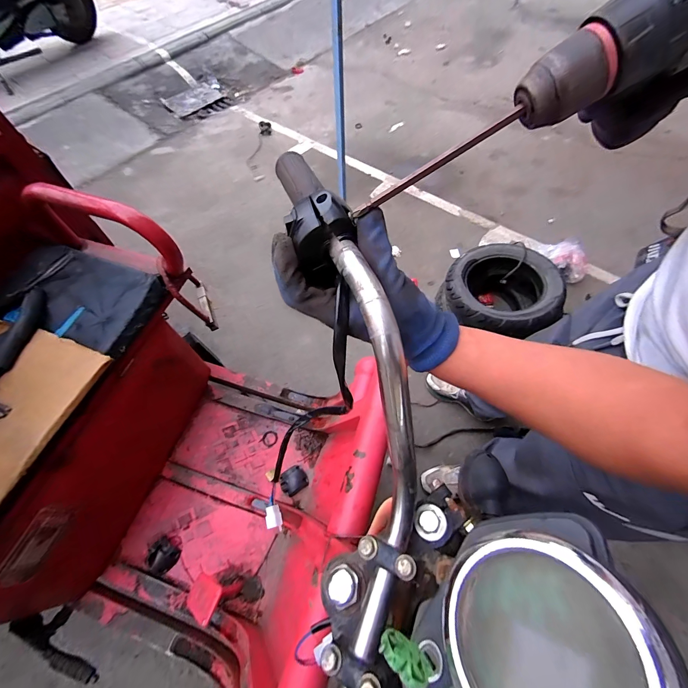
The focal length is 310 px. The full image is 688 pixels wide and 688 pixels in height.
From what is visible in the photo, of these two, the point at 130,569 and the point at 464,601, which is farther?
the point at 130,569

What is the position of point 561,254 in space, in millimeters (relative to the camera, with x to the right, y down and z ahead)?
(841, -346, 1215)

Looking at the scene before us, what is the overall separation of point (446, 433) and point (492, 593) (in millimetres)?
917

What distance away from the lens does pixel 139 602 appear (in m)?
0.634

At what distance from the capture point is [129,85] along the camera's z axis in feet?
6.059

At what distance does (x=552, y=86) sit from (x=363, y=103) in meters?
2.149

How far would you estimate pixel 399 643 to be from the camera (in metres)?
0.173

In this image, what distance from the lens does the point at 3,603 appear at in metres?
0.484

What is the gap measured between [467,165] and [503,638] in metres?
1.893

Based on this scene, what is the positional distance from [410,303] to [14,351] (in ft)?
2.272

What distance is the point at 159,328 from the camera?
0.671 m

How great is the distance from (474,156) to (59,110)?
2.213 metres

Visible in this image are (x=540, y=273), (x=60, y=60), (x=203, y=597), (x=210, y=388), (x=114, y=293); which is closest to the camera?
(x=203, y=597)

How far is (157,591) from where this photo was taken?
64.3 centimetres

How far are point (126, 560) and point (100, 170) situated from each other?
1832 mm

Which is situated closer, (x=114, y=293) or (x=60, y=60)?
(x=114, y=293)

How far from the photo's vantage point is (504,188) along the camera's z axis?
152.4cm

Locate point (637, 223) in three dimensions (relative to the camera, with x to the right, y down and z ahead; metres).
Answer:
(1.251, -0.515, 1.337)

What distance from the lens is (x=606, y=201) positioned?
1.363 meters

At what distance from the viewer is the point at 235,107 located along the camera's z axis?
1.950 metres

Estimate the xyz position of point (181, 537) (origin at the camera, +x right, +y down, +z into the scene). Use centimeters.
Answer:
(-36.7, 43.8, 70.9)

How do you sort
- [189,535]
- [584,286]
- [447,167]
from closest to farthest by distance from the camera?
1. [189,535]
2. [584,286]
3. [447,167]
